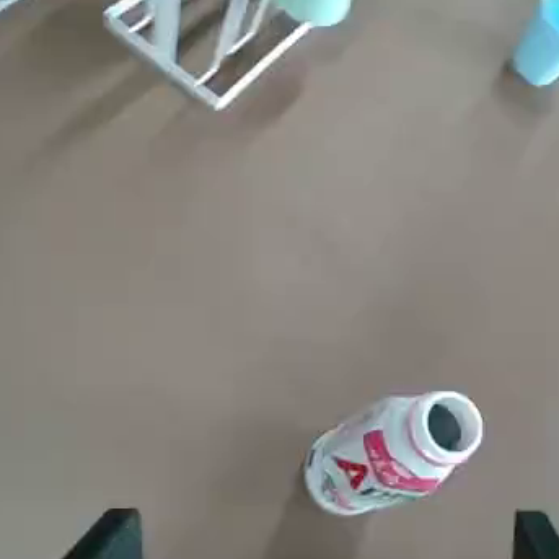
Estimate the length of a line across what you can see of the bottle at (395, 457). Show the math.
Physical size ≈ 6.2 cm
Endpoints: (379, 399), (407, 500)
Size in pixels = √((407 − 379)² + (500 − 399)²) = 105 px
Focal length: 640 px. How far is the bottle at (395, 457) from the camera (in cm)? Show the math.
Depth = focal length × physical size / size in pixels = 640 × 6.2 / 105 = 37.8 cm
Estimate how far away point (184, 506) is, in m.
0.457
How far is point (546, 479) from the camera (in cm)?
56.5
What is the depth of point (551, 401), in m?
0.597
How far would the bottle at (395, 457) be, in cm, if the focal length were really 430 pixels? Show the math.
Depth = focal length × physical size / size in pixels = 430 × 6.2 / 105 = 25.4 cm
